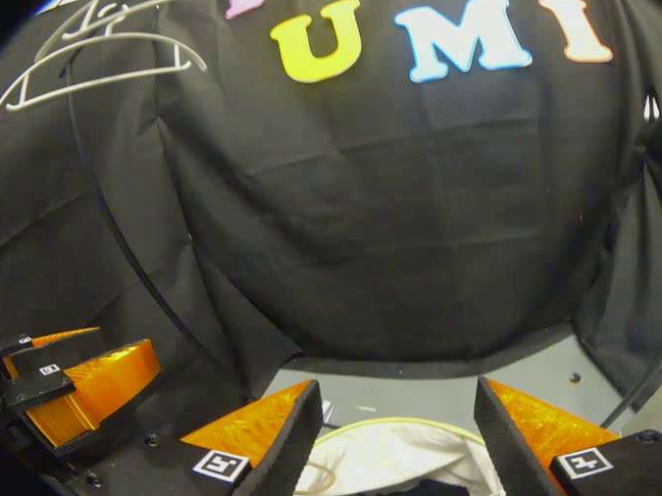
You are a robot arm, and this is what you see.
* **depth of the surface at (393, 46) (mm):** 659
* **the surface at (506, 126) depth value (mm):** 646
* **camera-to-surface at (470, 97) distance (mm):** 648
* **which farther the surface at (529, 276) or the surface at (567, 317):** surface at (567, 317)
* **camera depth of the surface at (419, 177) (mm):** 772
